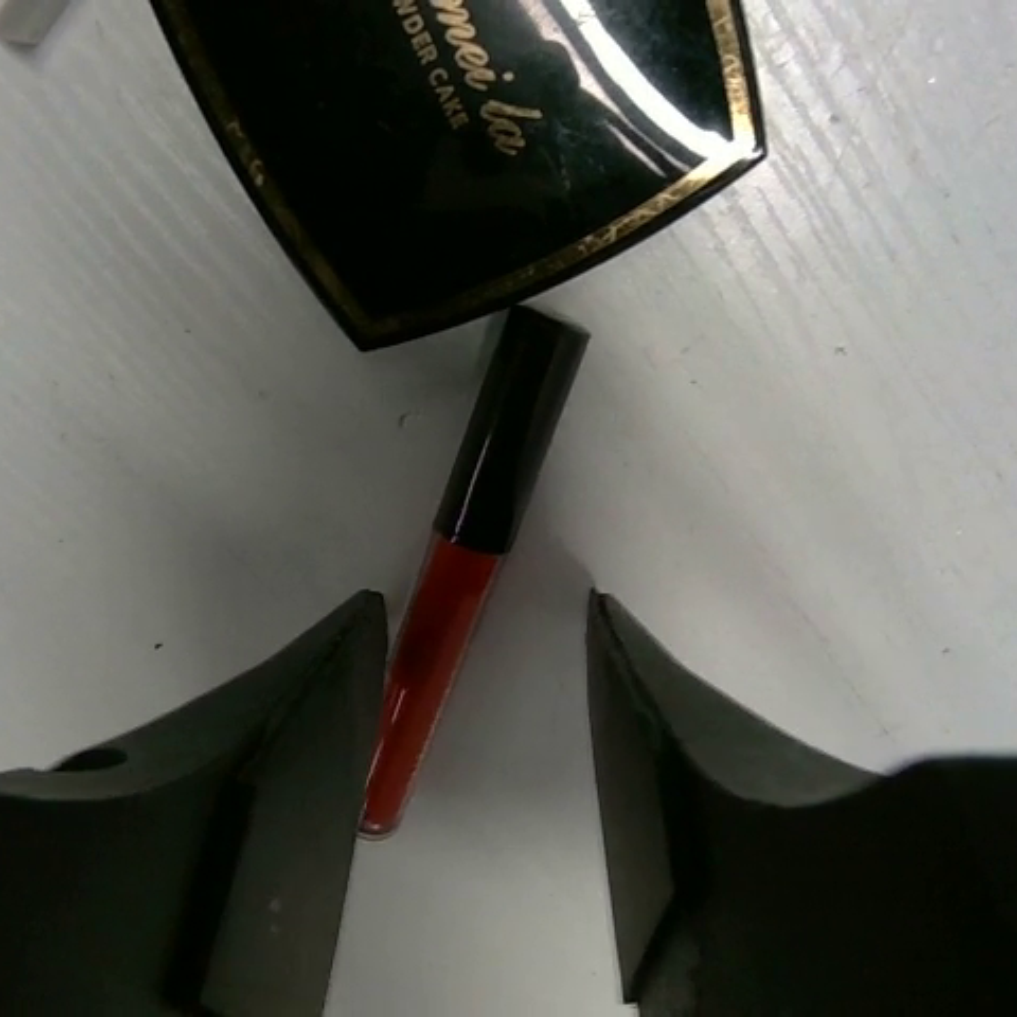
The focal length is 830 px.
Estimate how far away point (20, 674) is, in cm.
15.6
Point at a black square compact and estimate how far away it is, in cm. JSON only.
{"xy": [477, 128], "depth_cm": 10.3}
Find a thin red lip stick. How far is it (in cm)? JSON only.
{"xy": [503, 433], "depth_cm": 12.9}
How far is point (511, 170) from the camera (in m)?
0.106
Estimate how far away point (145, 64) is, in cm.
11.6
